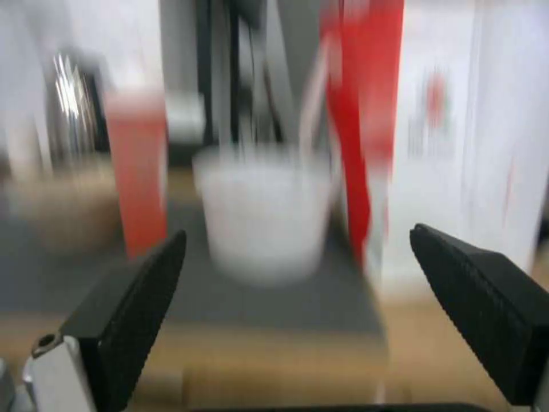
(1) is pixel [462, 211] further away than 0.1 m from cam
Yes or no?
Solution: yes
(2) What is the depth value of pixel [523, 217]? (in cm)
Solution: 35.6 cm
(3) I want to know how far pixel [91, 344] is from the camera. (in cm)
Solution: 6.6 cm
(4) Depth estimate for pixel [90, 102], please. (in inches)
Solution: 31.5 in
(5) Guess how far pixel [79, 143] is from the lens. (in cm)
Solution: 79.7 cm
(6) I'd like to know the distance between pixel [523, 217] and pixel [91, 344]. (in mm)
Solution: 467 mm
